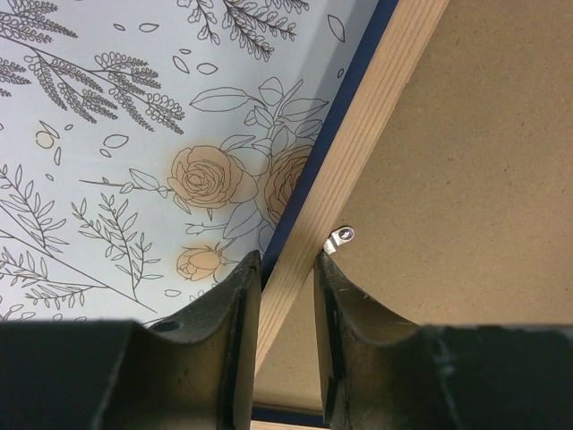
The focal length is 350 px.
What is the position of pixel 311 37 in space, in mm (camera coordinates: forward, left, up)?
(121, -7, 62)

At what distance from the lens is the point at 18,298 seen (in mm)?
148

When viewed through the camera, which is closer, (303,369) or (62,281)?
(62,281)

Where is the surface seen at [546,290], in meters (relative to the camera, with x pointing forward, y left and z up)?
(0.186, -0.137, -0.040)

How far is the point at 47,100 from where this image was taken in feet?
0.384

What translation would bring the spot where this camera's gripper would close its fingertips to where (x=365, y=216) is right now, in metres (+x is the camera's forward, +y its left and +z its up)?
(0.001, -0.033, 0.020)

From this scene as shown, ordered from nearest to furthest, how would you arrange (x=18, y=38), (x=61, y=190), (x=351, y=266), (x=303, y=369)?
(x=18, y=38)
(x=61, y=190)
(x=351, y=266)
(x=303, y=369)

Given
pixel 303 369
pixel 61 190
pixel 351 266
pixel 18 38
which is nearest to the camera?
pixel 18 38

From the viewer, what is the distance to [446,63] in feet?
0.411

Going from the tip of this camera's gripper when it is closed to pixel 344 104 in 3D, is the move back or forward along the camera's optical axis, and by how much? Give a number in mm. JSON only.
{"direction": "back", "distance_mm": 24}

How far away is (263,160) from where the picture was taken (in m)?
0.138

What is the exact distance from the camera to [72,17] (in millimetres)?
108

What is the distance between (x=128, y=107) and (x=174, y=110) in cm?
1.5

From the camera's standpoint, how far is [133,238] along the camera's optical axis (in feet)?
0.472

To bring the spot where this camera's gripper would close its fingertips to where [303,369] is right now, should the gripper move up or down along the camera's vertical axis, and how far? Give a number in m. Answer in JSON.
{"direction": "down", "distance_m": 0.063}

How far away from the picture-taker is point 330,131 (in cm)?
12.9

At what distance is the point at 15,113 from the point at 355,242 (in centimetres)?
13.5

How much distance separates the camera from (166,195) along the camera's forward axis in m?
0.138

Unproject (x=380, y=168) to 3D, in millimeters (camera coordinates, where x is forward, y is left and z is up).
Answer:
(140, -35, 19)

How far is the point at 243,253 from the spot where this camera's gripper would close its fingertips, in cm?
2.0

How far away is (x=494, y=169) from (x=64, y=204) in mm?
174

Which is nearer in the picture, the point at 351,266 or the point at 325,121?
the point at 325,121

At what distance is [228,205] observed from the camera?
144mm

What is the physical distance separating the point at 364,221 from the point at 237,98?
2.83 inches

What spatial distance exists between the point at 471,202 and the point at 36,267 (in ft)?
0.611

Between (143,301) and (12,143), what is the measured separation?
80 mm
